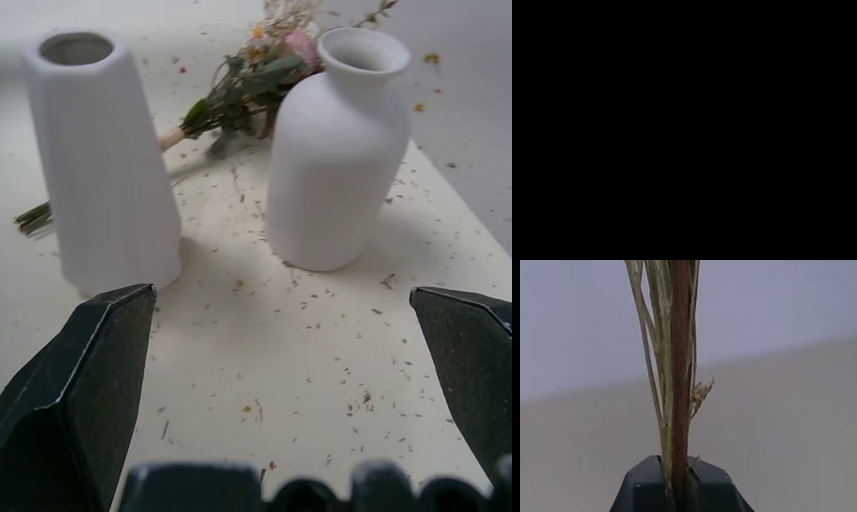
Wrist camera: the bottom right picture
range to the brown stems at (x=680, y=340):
8.1 centimeters
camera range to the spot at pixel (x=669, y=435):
8.4 centimeters
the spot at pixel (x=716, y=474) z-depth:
8.2 centimeters
